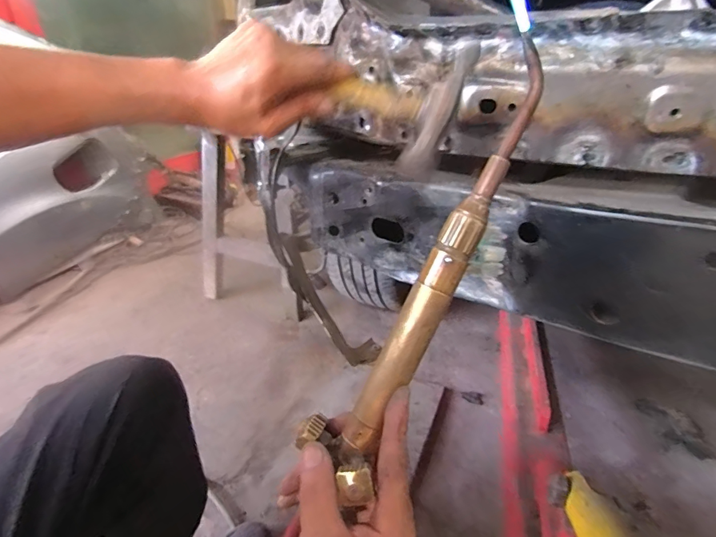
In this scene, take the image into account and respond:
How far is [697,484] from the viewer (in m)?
0.847

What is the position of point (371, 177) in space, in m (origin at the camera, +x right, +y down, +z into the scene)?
(0.014, -0.094, 0.424)

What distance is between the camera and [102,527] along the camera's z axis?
459 mm

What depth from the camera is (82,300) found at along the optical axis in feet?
4.491

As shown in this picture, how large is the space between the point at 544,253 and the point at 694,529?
0.801 m

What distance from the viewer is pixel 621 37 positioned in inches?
11.31

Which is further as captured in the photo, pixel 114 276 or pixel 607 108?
pixel 114 276

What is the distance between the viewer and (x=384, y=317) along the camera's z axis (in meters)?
1.339

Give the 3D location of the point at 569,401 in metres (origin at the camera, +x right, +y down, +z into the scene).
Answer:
(0.532, 0.335, 1.029)

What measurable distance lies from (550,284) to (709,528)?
798 mm

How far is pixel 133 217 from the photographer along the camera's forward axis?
173.2 centimetres

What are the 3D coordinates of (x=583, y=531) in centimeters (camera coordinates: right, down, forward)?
(23.7, 27.5, 42.9)

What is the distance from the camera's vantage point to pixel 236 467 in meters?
0.906

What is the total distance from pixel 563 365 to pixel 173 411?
105.5 cm

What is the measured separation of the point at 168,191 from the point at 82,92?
184.0 centimetres

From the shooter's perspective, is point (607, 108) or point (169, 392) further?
point (169, 392)

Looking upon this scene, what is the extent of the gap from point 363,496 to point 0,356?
1.350 m

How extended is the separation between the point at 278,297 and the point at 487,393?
0.732 metres

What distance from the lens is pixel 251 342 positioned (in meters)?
1.246

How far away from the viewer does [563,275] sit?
1.099ft

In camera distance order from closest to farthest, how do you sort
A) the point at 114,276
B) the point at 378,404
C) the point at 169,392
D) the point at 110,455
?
the point at 378,404 → the point at 110,455 → the point at 169,392 → the point at 114,276

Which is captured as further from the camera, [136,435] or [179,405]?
[179,405]

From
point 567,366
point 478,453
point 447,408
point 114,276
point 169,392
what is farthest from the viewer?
point 114,276
